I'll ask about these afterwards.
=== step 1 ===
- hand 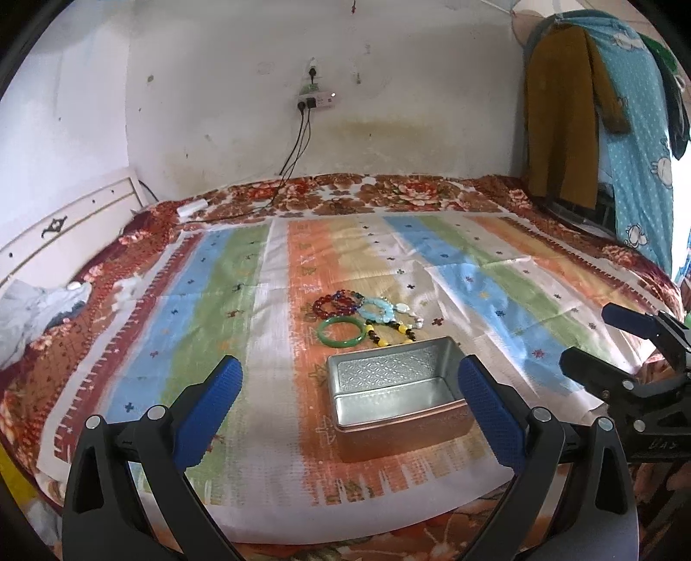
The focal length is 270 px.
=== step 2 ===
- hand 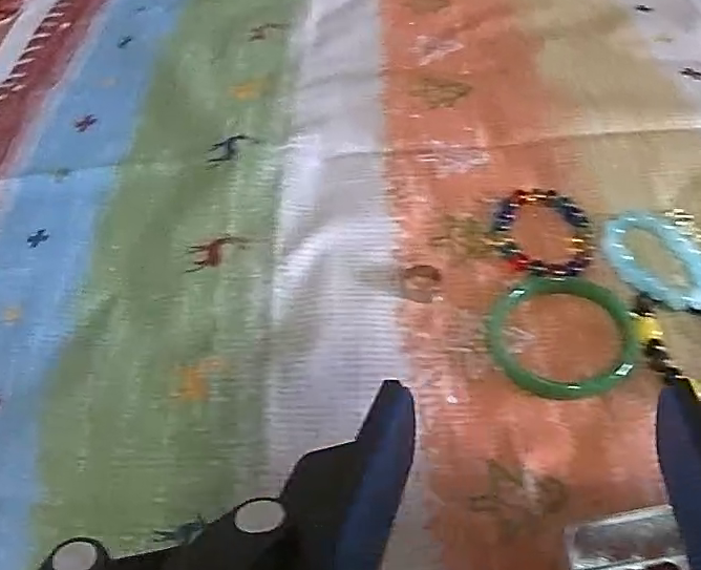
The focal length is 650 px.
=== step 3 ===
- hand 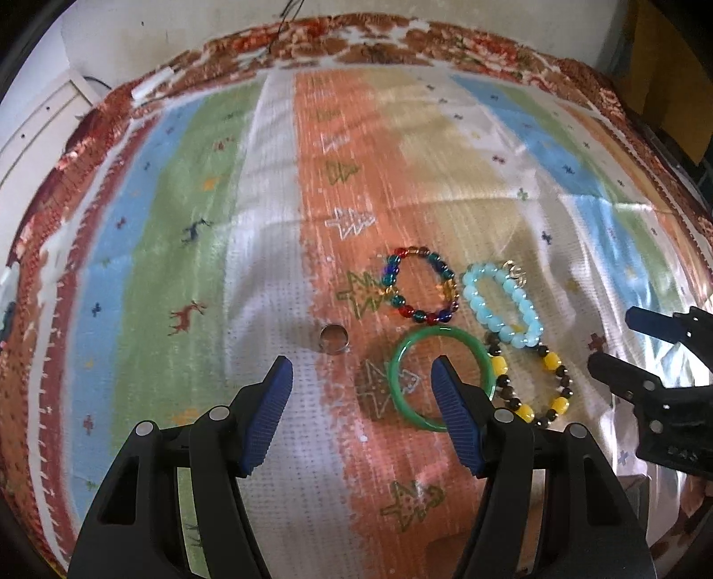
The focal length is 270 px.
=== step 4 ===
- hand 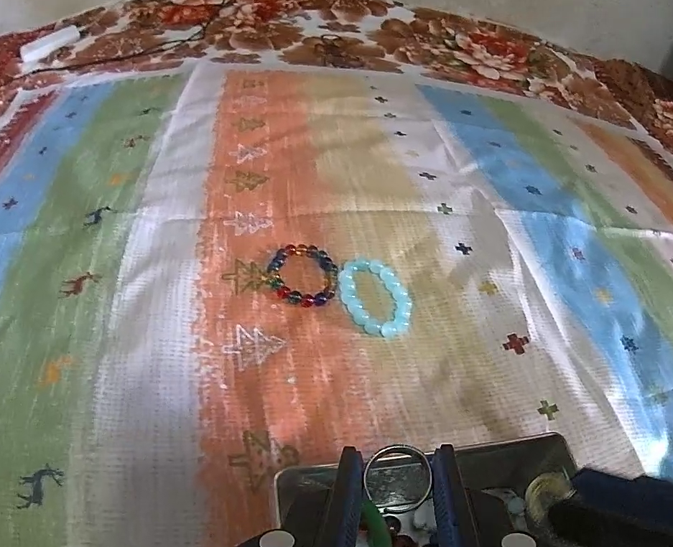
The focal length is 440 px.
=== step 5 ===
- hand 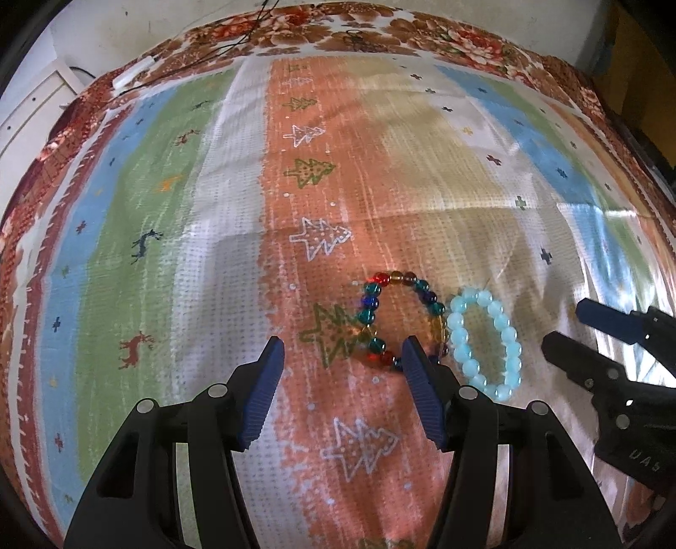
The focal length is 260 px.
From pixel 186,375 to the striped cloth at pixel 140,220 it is one hundred fifty millimetres.
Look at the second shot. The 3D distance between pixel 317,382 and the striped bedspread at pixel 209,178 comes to one hundred sixty-four millimetres.
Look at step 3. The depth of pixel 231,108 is three hundred thirty-four millimetres.
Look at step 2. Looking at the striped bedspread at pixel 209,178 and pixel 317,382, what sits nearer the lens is pixel 317,382.
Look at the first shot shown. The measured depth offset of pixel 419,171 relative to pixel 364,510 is one thousand twenty-eight millimetres.
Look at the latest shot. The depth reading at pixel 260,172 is two hundred five millimetres.
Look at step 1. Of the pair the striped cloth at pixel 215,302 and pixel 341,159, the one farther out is pixel 341,159.
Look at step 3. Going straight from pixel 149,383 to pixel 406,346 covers one hundred ninety-six millimetres.
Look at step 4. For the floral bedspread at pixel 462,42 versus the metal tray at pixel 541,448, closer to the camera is the metal tray.
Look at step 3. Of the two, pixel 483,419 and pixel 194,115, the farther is pixel 194,115.
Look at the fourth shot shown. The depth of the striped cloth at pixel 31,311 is two hundred eighty-four millimetres.
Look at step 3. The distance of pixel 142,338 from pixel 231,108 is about three hundred seventy-nine millimetres.
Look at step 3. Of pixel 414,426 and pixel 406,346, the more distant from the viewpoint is pixel 406,346.
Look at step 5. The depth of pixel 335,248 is one hundred seventy-four millimetres.
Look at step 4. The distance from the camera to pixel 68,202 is three hundred eighty-four millimetres.
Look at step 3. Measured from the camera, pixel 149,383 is one hundred fifty-four millimetres away.
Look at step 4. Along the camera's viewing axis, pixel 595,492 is one hundred eleven millimetres out.
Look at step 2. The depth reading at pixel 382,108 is four hundred twenty-nine millimetres.
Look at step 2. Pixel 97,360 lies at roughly three hundred twenty millimetres from the camera.
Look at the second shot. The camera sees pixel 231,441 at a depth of two hundred eighty-two millimetres.
